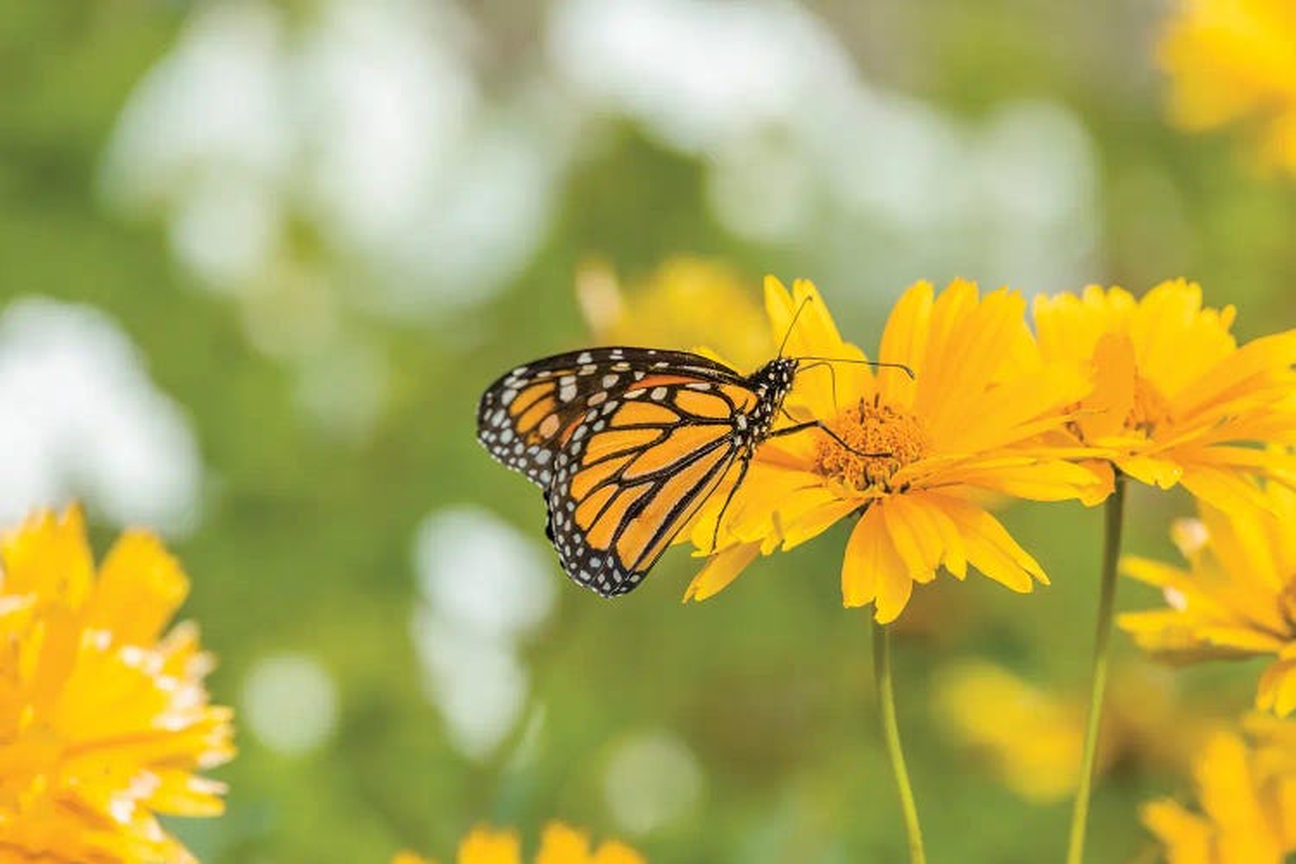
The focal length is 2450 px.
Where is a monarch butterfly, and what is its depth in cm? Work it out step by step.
Position in the image: (629, 444)
Opposite edges: (501, 462), (857, 362)
Apparent span = sqrt((857 - 501)^2 + (462 - 362)^2) = 370 px
Real span: about 6.0 cm
Depth = focal length * real span / apparent span = 2450 * 6.0 / 370 = 39.7 cm
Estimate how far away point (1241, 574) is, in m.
0.36
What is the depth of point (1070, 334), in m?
0.35
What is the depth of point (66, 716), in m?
0.34
